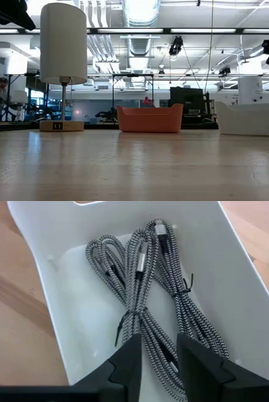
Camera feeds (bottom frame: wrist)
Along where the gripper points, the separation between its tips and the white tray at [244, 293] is 4.3 centimetres.
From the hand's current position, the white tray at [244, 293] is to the right.
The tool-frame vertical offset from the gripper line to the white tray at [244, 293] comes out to 1.7 centimetres up.
